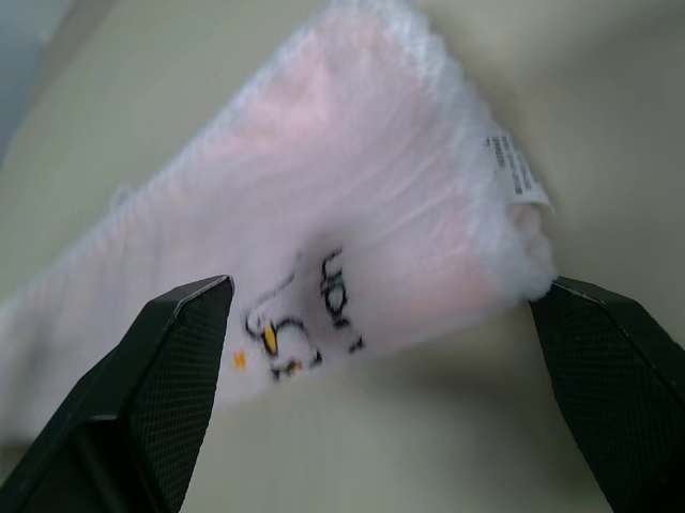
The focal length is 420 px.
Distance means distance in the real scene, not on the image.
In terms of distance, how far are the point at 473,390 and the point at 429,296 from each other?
0.89 inches

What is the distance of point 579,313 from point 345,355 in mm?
60

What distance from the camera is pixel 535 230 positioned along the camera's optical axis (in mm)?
83

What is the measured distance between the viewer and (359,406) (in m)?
0.11

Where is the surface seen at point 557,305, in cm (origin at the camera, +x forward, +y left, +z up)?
(8.0, -4.2, -0.9)

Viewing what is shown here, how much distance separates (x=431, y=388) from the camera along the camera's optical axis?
0.323ft

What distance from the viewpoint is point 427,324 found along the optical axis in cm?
9.9

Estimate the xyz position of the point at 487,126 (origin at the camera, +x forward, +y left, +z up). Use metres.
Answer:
(0.094, -0.034, 0.029)

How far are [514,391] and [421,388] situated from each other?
21mm

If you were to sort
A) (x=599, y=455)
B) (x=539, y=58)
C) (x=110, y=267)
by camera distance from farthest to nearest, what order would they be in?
(x=110, y=267) → (x=539, y=58) → (x=599, y=455)

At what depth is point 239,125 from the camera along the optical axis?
0.536 feet

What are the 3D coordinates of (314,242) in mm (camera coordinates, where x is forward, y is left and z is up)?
(127, 7, 4)

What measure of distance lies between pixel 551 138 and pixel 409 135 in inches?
1.24

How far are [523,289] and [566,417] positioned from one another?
25 millimetres

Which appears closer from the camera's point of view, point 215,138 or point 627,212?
point 627,212

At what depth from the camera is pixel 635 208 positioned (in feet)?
0.27

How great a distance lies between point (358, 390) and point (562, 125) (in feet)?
0.26

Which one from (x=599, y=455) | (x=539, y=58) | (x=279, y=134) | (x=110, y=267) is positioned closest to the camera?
(x=599, y=455)

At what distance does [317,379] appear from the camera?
4.68 inches

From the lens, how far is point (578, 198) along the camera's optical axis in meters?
0.09

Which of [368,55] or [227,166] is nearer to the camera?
[368,55]

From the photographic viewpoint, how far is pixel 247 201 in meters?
0.15

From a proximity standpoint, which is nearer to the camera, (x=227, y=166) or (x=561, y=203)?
(x=561, y=203)
